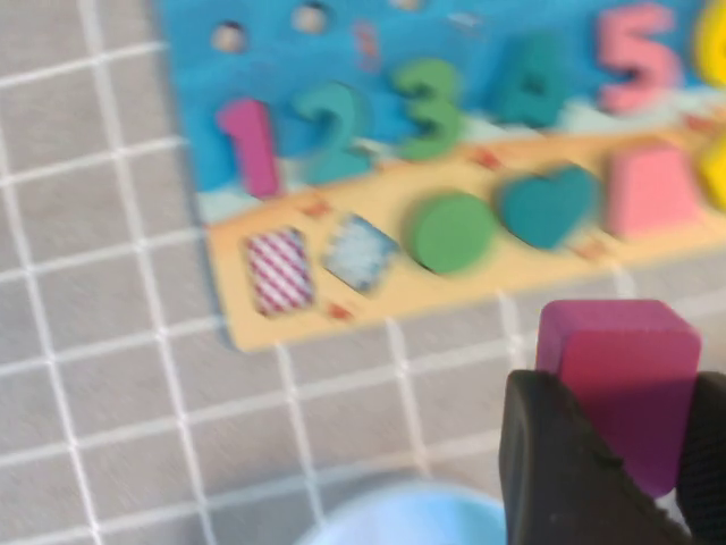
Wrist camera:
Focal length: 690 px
Which has the larger distance to the camera, point x=551, y=202 or point x=604, y=384?
a: point x=604, y=384
b: point x=551, y=202
Answer: b
how far away is point x=533, y=23 from the camera in this shot
a: 13.2 centimetres
b: 9.1 centimetres
c: 27.7 centimetres
d: 19.1 centimetres
Answer: c
the camera and point x=158, y=399 less than 47 centimetres apart?
a: Yes
b: No
Answer: a
How far does the camera sit from point x=315, y=290?
a: 48.5 centimetres
b: 29.0 centimetres
c: 81.1 centimetres
Answer: b
